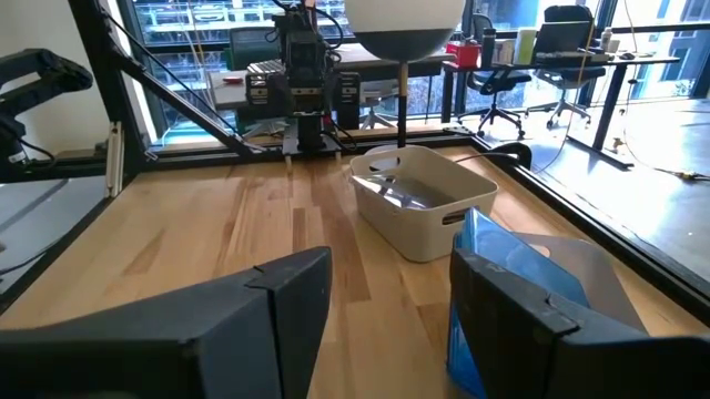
Q: What is the distance between the camera and the spot at pixel column 417, row 355?
A: 0.33 m
Q: Distance of the spot at pixel column 523, row 124 from the lens?
A: 3.49 m
Q: How far off is the spot at pixel column 515, row 283 from whoever took this picture?
A: 0.08 m
Q: the depth at the spot at pixel column 477, row 106?
A: 3.45 m
